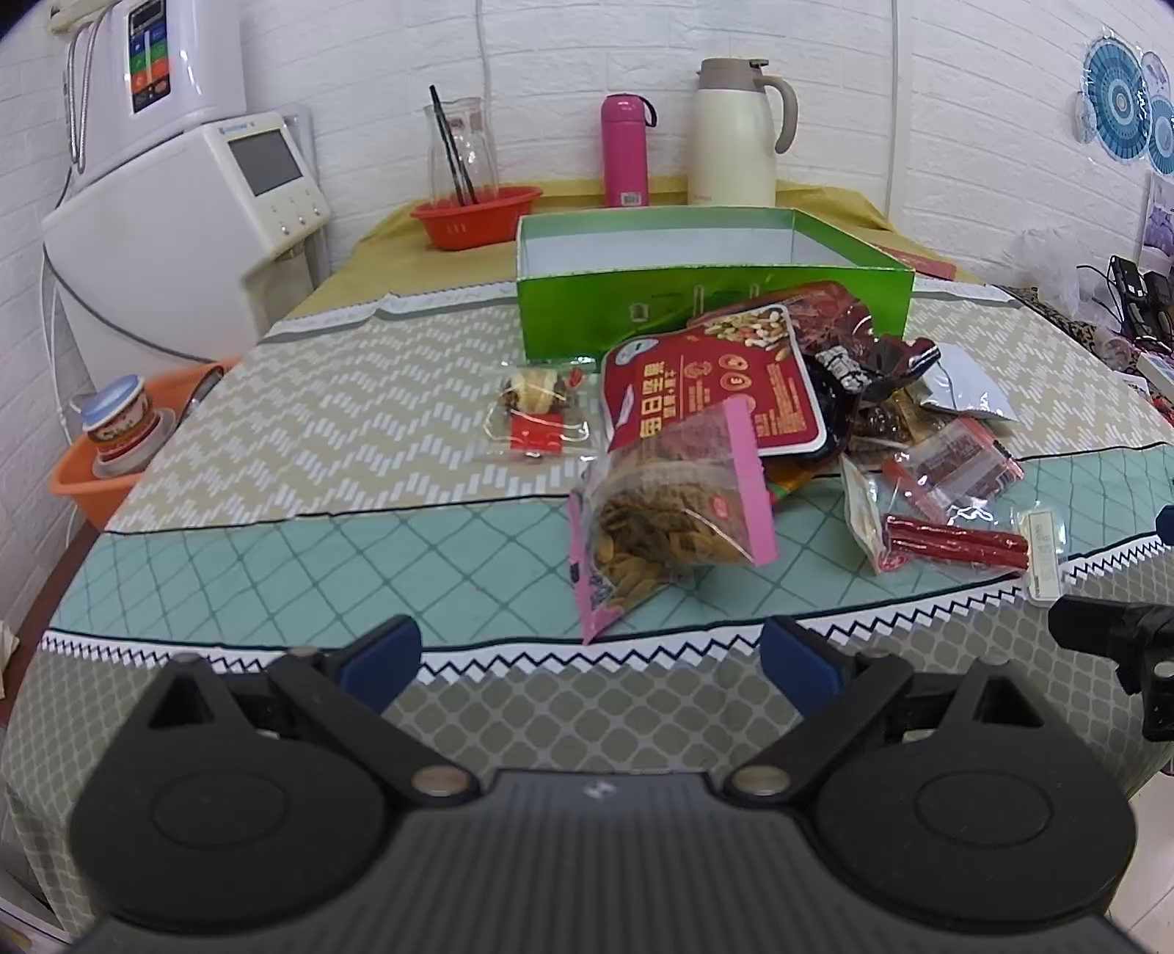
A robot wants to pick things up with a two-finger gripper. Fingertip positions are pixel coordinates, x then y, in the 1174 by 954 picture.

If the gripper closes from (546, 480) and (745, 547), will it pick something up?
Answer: No

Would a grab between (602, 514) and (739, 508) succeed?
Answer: No

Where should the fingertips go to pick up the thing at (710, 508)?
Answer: [[558, 528], [779, 519]]

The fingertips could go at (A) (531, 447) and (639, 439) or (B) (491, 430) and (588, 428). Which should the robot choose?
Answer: B

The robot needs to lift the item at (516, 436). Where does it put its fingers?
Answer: [[492, 420], [592, 414]]

